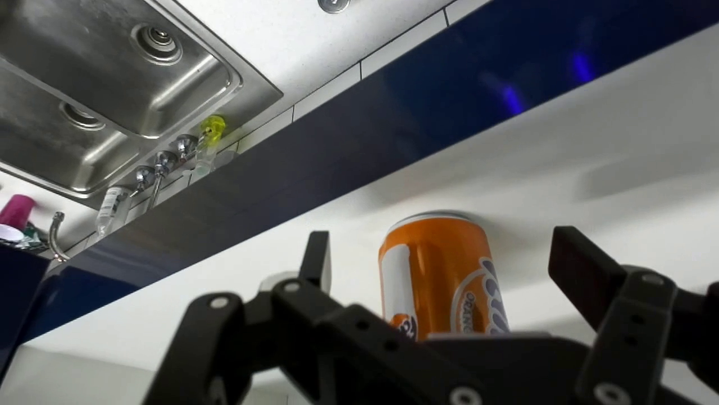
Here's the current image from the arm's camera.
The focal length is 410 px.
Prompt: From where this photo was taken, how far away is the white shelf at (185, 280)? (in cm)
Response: 25.0

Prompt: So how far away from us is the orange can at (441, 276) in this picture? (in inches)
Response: 6.9

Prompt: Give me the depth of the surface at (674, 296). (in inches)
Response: 4.4

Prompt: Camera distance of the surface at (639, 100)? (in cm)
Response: 14.8

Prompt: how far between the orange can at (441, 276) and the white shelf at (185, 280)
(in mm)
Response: 160

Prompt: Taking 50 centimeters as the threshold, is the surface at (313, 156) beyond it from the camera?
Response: No

